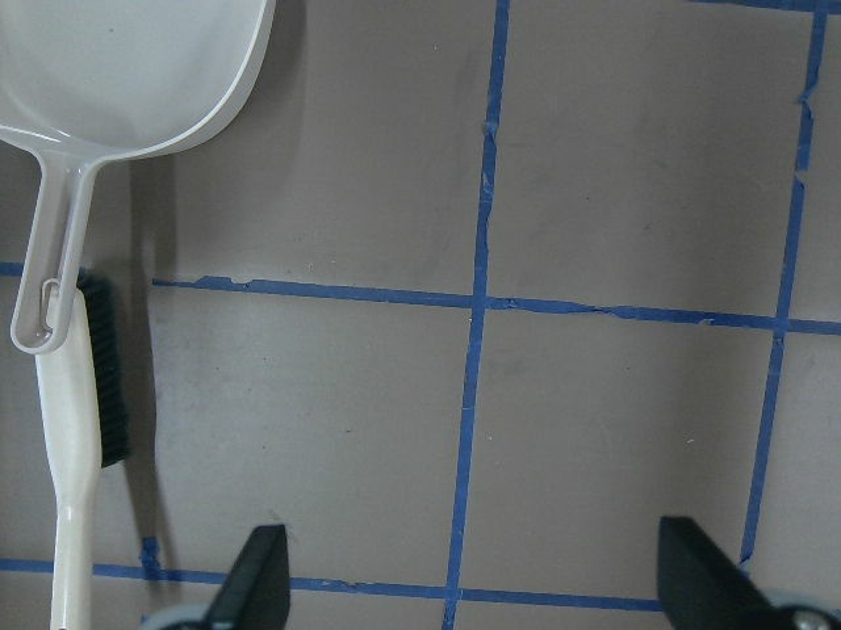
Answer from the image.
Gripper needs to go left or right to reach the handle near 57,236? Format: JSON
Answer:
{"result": "left"}
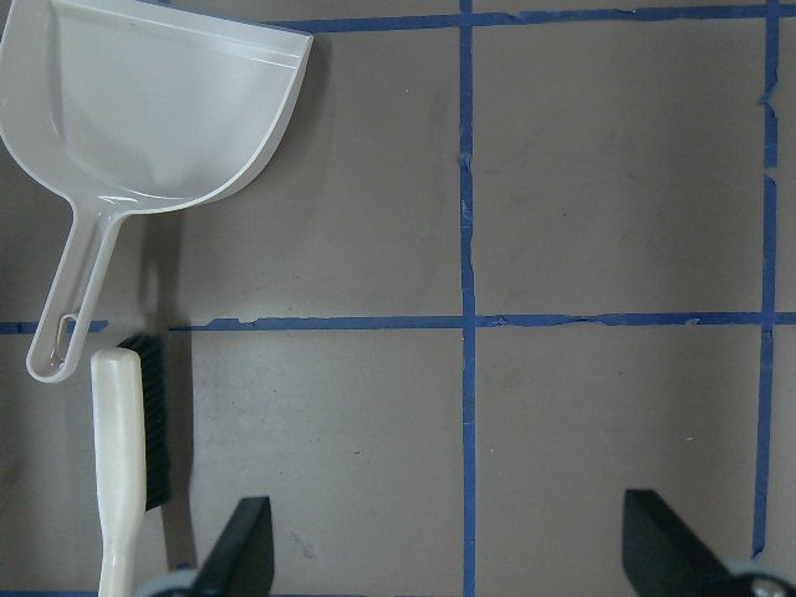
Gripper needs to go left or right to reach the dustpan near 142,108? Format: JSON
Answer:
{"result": "left"}
